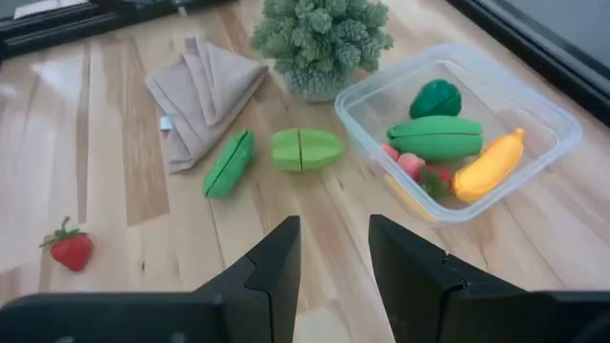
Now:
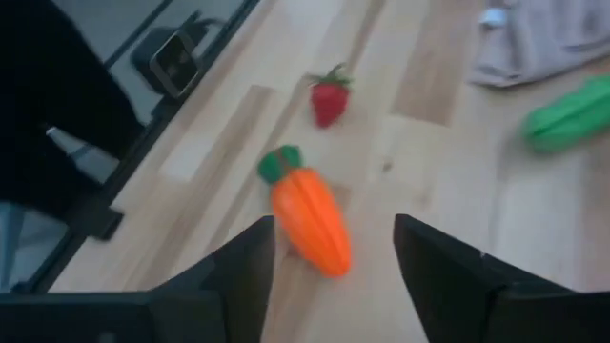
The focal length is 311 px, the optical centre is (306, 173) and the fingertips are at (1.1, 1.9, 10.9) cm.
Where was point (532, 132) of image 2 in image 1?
[206, 195]
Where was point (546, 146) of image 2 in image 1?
[220, 197]
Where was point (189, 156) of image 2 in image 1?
out of view
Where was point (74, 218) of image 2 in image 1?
out of view
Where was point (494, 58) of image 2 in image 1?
[175, 153]
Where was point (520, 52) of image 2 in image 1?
[185, 143]
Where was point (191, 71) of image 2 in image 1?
out of view
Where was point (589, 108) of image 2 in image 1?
[225, 166]
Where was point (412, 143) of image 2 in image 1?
[152, 238]
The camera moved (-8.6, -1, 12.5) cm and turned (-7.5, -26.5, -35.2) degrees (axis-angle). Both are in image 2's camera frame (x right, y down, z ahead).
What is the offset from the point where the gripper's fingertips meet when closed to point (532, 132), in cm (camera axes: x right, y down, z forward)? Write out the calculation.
Same point in image 1: (206, 195)
Lens distortion: small
Corrected for the turn = (206, 195) rotated by (7.5, 26.5, 35.2) degrees = (362, 139)
Parallax in x = 362 - 532 = -170 px
Pixels from centre = 362 - 306 = 56 px
Depth = (focal length × move right - pixels from centre × move ahead) / parallax = (311 × (-8.6) - 56 × 12.5) / (-170) = (-2674.6 - 700) / (-170) = -3374.6 / (-170) = 19.9 cm
Right of the camera ≈ 14.7 cm
Down from the camera ≈ -2.6 cm
Offset = (right, down, depth) - fingertips = (14.7, -2.6, 19.9) - (1.1, 1.9, 10.9) = (13.6, -4.5, 9.0) cm
Between the fingers? no
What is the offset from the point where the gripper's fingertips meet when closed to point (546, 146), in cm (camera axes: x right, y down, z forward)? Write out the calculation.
Same point in image 1: (220, 197)
Lens distortion: small
Corrected for the turn = (220, 197) rotated by (7.5, 26.5, 35.2) degrees = (372, 148)
Parallax in x = 372 - 546 = -174 px
Pixels from centre = 372 - 306 = 66 px
Depth = (focal length × move right - pixels from centre × move ahead) / parallax = (311 × (-8.6) - 66 × 12.5) / (-174) = (-2674.6 - 825) / (-174) = -3499.6 / (-174) = 20.1 cm
Right of the camera ≈ 15.8 cm
Down from the camera ≈ -1.8 cm
Offset = (right, down, depth) - fingertips = (15.8, -1.8, 20.1) - (1.1, 1.9, 10.9) = (14.7, -3.7, 9.2) cm
Between the fingers? no
